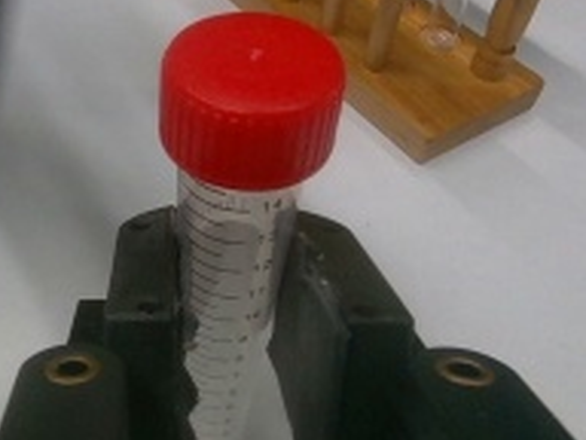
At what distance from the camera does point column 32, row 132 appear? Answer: around 10.3 inches
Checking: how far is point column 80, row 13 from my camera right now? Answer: around 12.5 inches
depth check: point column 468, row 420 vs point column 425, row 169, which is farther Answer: point column 425, row 169
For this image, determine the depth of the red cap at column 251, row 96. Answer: around 2.5 inches
